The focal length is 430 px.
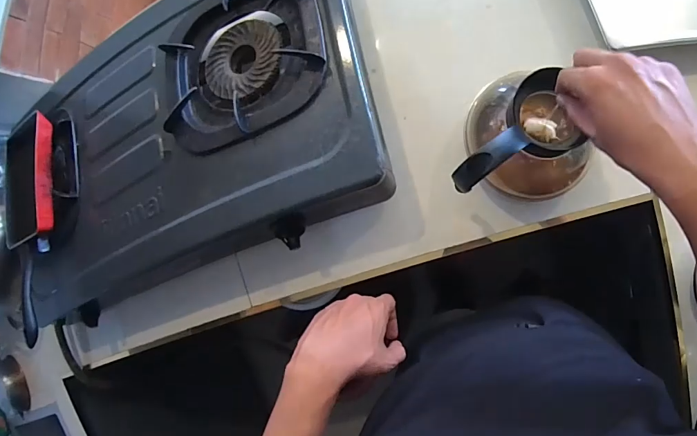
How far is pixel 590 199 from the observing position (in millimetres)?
502

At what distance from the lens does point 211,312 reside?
63.0 cm

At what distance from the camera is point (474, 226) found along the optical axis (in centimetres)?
53.7

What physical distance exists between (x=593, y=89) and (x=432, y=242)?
0.326 metres

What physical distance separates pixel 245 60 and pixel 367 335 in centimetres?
36.8

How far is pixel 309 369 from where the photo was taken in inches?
15.07

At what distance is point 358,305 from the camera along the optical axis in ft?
1.481

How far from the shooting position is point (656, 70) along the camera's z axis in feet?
0.787

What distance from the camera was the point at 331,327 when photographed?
16.36 inches

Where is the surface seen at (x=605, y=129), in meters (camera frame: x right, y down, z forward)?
(0.180, -0.071, 0.264)

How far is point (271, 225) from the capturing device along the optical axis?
0.511 m

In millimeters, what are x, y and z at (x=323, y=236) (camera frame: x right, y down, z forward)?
(-35, 24, 588)

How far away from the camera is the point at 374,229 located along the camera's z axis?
1.882 ft

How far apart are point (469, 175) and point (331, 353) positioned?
0.209 metres

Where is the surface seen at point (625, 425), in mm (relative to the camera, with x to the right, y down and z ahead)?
(182, 141, 217)

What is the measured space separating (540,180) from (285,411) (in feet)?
1.265
